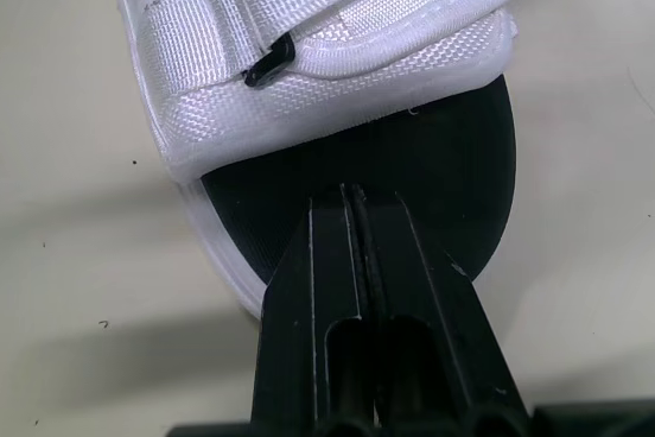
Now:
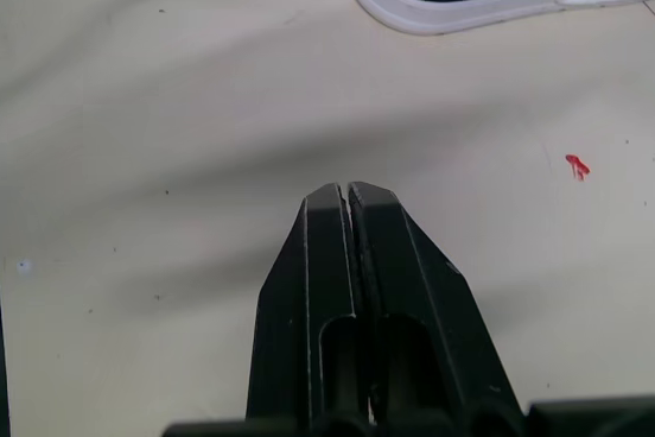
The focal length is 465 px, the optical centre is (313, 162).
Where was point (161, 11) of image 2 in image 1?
out of view
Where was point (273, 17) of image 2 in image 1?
out of view
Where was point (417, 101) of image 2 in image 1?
hidden
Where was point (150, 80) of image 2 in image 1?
out of view
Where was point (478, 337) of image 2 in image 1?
on the gripper
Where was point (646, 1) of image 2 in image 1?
out of view
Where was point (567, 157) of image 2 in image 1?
out of view
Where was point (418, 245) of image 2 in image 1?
on the gripper
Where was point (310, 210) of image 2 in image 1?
on the gripper
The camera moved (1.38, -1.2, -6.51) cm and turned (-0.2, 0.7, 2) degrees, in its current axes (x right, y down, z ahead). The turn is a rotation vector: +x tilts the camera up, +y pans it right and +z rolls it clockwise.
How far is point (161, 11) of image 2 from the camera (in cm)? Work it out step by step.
In image 1: out of view, so can't triangulate
Depth ≈ 22.2 cm
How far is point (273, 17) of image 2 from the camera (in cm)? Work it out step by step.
In image 1: out of view, so can't triangulate
Depth ≈ 23.0 cm
